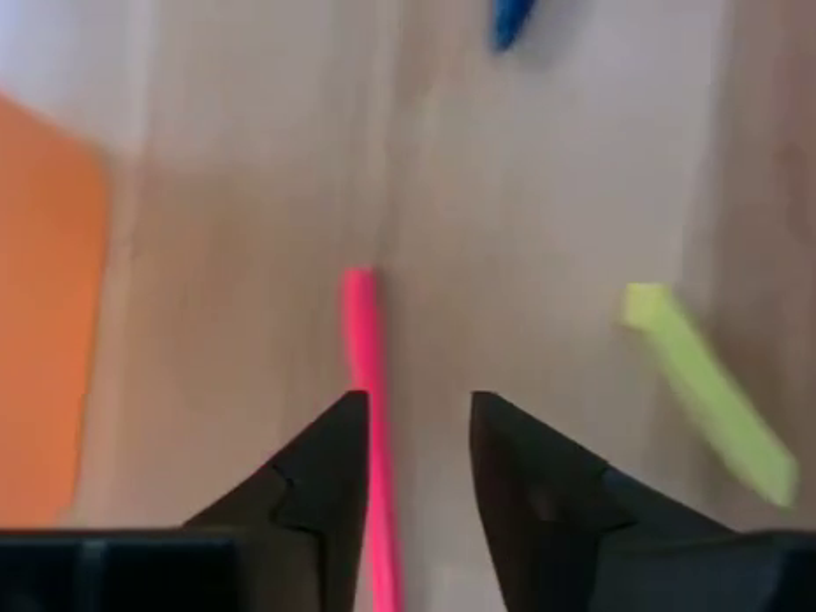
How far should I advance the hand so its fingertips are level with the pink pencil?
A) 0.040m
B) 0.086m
A)
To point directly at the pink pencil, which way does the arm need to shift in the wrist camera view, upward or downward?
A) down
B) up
B)
